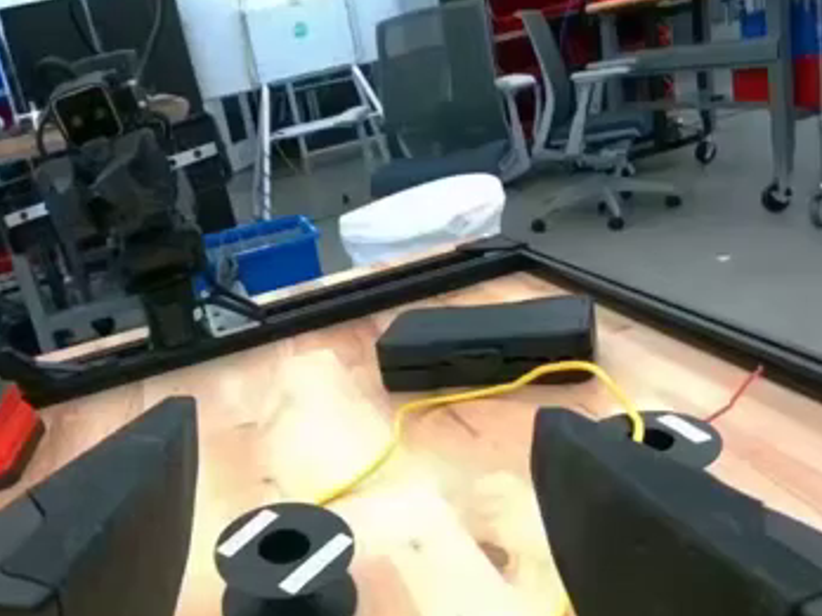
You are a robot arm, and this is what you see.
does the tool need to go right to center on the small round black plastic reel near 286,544 no
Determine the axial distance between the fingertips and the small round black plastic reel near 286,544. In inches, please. 8.5 in
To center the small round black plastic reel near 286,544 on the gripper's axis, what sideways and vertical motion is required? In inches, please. 0.7 in to the left; 7.4 in down
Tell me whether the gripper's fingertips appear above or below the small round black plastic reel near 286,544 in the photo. above
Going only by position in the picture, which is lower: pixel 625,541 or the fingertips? pixel 625,541
